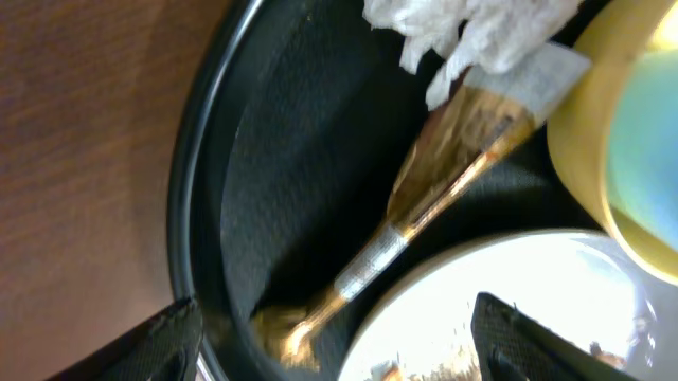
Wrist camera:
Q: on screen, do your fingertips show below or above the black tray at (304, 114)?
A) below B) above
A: A
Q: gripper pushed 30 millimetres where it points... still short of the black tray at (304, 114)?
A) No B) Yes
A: B
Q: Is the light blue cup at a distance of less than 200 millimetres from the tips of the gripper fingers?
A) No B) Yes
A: B
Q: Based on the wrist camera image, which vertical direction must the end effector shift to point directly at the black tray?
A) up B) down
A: A
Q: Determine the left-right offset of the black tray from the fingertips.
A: left by 13 millimetres
